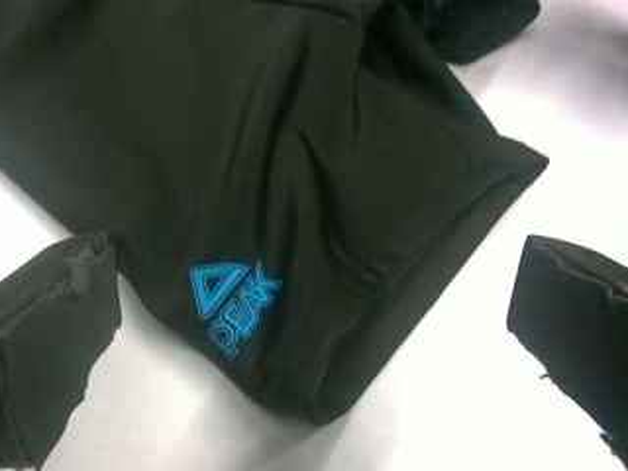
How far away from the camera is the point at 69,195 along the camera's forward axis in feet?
0.53

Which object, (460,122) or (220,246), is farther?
(460,122)

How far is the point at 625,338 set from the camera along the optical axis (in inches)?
2.78

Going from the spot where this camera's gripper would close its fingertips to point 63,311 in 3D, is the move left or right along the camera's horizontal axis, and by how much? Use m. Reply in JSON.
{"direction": "left", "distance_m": 0.041}

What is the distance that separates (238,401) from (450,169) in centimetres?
15.1

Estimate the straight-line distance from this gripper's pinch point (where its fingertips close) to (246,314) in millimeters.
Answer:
40

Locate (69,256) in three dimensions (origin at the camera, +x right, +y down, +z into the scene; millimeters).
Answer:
(-43, 4, 72)

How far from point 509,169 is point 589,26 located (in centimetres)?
23.0

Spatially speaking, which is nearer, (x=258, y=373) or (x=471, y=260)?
(x=258, y=373)

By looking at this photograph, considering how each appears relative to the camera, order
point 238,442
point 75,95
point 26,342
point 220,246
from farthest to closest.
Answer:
point 75,95 → point 220,246 → point 238,442 → point 26,342

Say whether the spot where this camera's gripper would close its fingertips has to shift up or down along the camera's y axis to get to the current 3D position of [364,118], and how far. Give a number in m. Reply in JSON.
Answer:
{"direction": "up", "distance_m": 0.067}

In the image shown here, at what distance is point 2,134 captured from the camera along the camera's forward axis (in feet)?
0.55

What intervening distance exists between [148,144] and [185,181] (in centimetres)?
2.7

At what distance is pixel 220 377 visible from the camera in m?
0.14

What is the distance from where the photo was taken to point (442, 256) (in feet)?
0.63

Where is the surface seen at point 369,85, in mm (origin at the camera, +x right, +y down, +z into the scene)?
(29, -81, 233)

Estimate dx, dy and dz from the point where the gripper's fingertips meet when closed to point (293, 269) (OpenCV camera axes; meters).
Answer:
(-0.007, 0.005, 0.047)

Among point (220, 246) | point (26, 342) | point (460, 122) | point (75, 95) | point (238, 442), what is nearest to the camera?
point (26, 342)

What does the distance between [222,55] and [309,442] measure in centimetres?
18.4

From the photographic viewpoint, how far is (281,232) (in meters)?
0.17

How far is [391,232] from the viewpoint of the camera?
0.19 meters

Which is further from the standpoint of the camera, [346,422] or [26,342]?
[346,422]

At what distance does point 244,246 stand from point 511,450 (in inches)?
4.62

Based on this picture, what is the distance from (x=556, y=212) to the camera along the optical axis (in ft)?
0.75

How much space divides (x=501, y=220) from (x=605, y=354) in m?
0.15

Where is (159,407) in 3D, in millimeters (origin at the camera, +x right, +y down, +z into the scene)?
(-49, 54, 130)

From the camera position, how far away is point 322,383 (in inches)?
5.68
